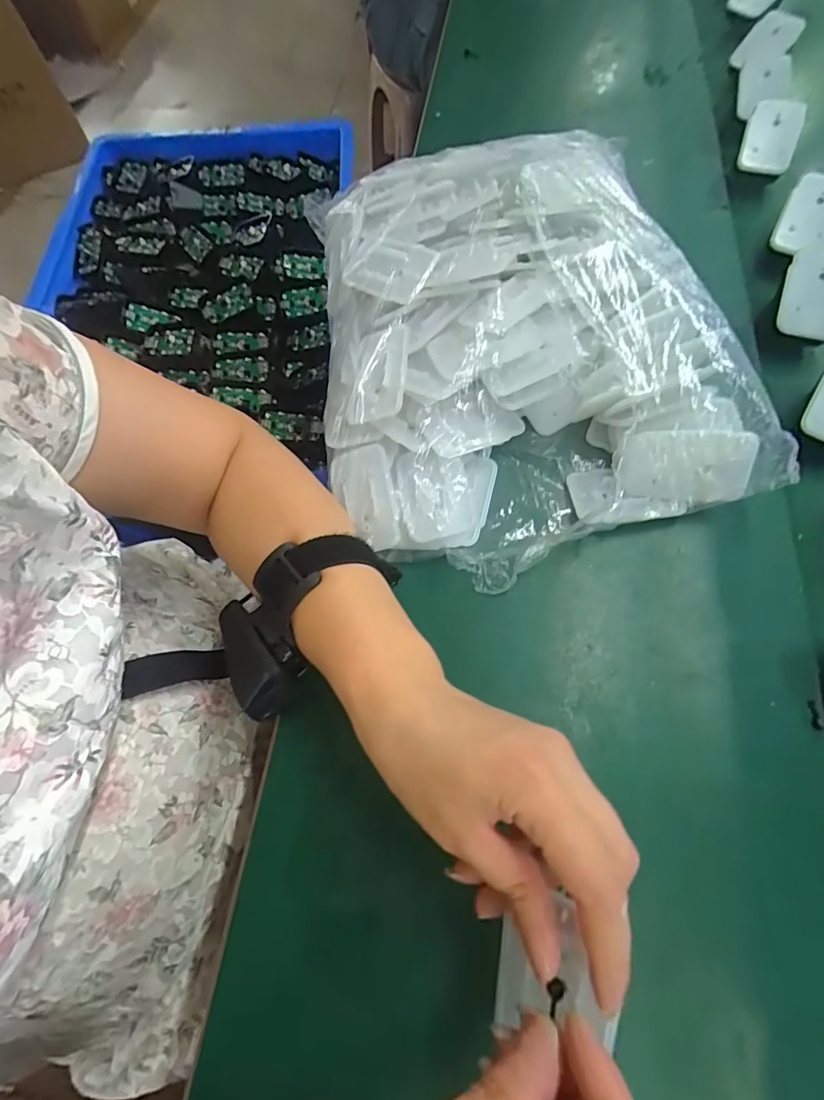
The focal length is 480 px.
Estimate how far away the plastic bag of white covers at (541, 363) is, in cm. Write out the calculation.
Edge pixels: (332, 491), (737, 338)
True span ≈ 28.6 cm
Apparent span = √((737 - 332)² + (491 - 338)²) = 433 px
Distance = focal length × true span / apparent span = 480 × 28.6 / 433 = 31.7 cm
